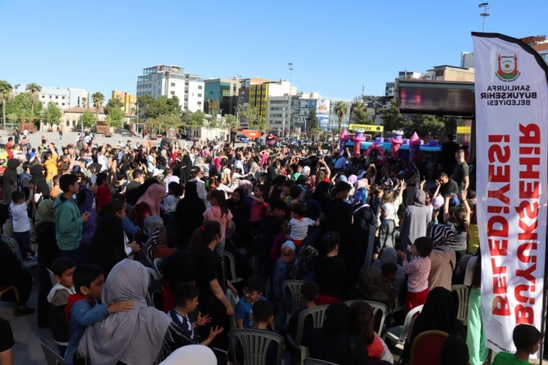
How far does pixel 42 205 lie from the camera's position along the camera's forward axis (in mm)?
6574

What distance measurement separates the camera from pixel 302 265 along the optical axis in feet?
18.2

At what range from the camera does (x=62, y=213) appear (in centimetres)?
585

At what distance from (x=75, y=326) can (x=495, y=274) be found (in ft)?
10.3

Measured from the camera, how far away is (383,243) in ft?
23.9

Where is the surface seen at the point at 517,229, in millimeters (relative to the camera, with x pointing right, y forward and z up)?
(1909, 3869, -366)

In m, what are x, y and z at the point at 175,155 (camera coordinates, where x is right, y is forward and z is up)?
(-3.80, 19.11, 1.06)

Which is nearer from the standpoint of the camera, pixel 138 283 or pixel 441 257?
pixel 138 283

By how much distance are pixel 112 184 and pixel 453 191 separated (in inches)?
289

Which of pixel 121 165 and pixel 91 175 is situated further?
pixel 121 165

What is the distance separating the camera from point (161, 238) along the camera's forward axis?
575cm

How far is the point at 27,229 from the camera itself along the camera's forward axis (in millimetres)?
7586

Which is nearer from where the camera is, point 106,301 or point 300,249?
point 106,301

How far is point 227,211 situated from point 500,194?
3730 mm

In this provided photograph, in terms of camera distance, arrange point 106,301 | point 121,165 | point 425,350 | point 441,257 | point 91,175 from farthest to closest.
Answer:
point 121,165, point 91,175, point 441,257, point 425,350, point 106,301

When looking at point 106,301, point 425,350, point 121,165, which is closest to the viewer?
point 106,301

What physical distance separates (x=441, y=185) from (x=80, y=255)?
21.5 ft

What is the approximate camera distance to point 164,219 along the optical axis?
764 centimetres

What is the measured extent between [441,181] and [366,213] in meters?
2.74

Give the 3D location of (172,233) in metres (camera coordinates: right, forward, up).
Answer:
(-1.53, 7.43, -0.77)

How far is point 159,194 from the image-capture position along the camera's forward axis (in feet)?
24.9

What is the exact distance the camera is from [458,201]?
902 cm

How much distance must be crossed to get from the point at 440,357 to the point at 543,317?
1.31 metres
